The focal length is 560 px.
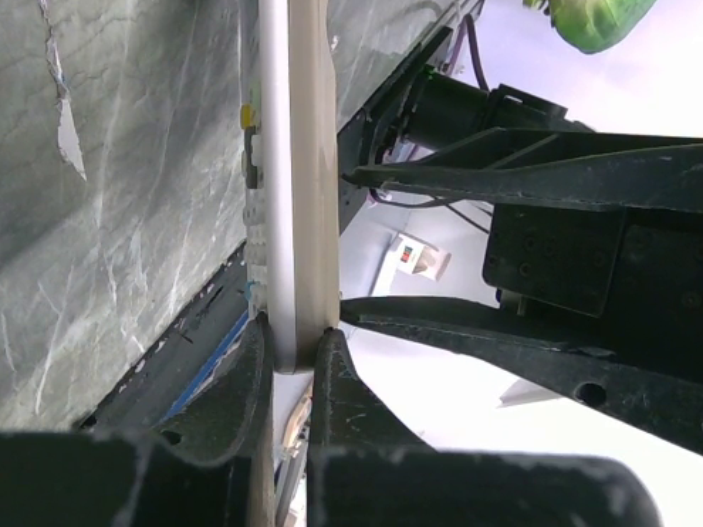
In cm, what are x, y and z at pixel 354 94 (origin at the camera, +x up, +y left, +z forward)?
(10.9, -0.2, 36.0)

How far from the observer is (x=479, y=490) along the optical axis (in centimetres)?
3.2

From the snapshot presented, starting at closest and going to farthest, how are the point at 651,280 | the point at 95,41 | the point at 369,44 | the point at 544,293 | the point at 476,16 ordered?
the point at 95,41 → the point at 651,280 → the point at 544,293 → the point at 369,44 → the point at 476,16

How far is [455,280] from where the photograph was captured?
928mm

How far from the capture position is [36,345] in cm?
16.0

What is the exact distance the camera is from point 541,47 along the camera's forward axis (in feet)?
2.30

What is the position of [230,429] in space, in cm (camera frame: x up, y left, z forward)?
(-2.4, 1.7, 7.9)

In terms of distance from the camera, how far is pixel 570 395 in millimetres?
168

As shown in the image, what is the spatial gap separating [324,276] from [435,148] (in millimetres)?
367

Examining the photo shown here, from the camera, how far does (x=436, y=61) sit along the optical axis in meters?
0.52

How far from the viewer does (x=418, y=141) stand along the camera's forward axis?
0.49 meters

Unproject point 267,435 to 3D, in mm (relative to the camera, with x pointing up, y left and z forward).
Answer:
(-24, 12, 76)

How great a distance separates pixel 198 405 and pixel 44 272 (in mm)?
89

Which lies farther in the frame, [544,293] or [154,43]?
[544,293]

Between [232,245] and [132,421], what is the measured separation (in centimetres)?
9.4

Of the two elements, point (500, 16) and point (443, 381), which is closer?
point (500, 16)

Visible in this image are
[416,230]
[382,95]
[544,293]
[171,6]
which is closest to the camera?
[171,6]

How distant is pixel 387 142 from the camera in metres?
0.46

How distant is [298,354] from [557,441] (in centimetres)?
89.9

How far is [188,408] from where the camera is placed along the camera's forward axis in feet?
0.28

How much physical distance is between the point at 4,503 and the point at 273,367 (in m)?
0.08

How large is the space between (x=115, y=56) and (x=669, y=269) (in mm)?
172

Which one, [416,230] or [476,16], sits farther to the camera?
[416,230]
